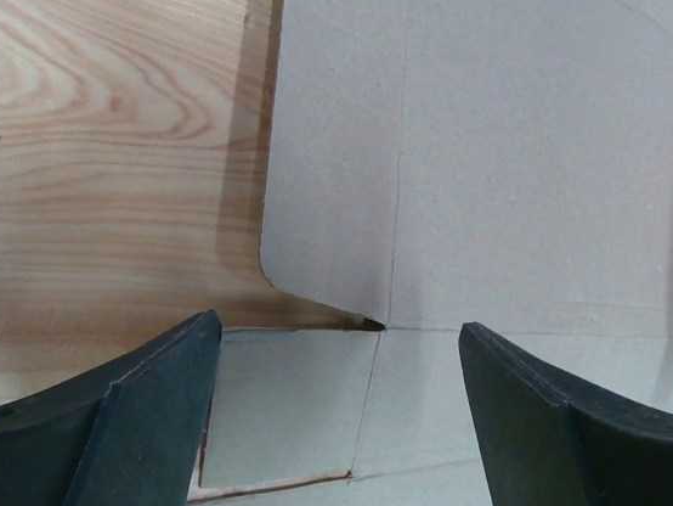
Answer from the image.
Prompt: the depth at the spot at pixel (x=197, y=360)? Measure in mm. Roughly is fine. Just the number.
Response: 127

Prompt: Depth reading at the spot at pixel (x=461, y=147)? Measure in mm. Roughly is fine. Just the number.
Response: 206

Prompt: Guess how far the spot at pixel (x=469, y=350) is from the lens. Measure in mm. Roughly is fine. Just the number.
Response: 137

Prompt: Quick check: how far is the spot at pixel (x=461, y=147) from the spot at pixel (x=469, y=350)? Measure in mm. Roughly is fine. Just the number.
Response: 103

